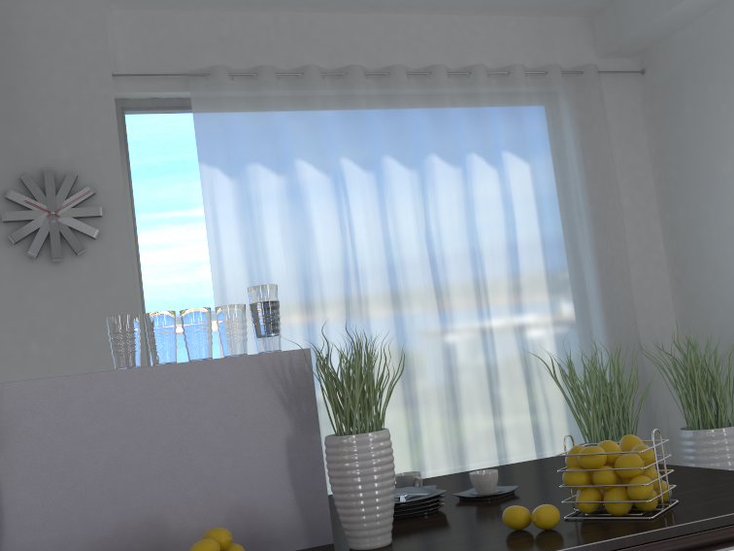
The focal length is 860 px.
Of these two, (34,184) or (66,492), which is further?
(34,184)

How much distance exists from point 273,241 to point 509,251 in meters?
1.52

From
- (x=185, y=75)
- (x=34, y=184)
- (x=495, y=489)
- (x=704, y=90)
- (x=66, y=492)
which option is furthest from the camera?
(x=704, y=90)

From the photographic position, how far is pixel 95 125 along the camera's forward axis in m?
4.75

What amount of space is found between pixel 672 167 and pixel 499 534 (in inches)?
182

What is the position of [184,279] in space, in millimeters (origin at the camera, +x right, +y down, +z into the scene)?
(-1071, 23, 5056)

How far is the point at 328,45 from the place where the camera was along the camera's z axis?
5.43m

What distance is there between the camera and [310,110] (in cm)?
522

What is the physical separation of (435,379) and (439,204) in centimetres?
111

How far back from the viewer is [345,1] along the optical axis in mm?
5335

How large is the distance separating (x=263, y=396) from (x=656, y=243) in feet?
15.3

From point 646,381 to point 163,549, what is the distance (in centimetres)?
455

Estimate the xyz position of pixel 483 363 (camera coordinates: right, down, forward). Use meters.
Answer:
(0.72, 0.55, 5.33)

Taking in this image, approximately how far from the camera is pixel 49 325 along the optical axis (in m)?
4.51

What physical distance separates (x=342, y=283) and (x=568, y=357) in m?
1.40

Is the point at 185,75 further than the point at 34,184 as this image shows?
Yes

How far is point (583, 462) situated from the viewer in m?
1.86

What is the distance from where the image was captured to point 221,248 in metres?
4.98

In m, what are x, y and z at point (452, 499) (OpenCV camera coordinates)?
(0.24, 0.62, 2.36)

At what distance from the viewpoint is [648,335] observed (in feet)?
19.3

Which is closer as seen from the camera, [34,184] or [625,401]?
[34,184]

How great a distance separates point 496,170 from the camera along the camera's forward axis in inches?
218

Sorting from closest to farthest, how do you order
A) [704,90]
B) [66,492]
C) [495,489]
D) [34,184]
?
[66,492] → [495,489] → [34,184] → [704,90]
